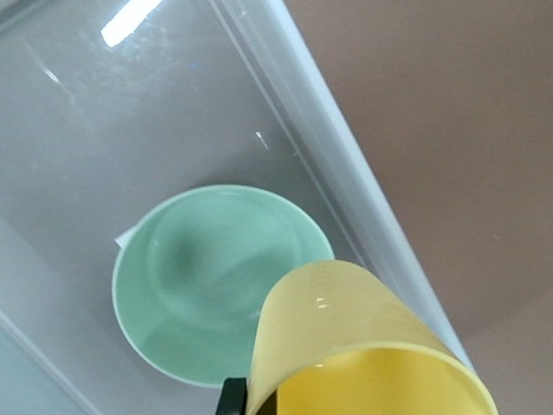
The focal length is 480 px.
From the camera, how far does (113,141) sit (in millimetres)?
272

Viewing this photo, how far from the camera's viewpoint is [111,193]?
0.280 meters

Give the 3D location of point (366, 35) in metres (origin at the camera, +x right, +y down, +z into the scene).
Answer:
(0.051, -0.097, 0.273)

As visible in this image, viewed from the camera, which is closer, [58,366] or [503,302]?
[58,366]

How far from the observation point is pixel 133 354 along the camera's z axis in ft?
1.028

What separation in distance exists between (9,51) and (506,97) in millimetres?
285

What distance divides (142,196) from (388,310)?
0.577 ft

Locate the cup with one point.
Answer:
[356,350]

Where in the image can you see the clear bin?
[30,122]

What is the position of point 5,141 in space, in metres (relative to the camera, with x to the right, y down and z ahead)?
(-0.149, -0.037, 0.264)

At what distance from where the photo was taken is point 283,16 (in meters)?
0.263

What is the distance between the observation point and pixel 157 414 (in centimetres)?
33.0

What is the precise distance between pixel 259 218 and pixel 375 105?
0.097 metres

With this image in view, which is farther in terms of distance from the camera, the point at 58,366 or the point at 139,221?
the point at 58,366

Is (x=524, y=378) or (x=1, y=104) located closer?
(x=1, y=104)

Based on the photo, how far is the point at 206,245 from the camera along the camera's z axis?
297 mm

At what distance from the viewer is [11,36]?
249 millimetres

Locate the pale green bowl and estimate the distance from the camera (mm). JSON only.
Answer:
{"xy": [196, 282], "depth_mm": 304}

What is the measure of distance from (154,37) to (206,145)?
6.4 cm

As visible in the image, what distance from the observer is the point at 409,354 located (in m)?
0.199
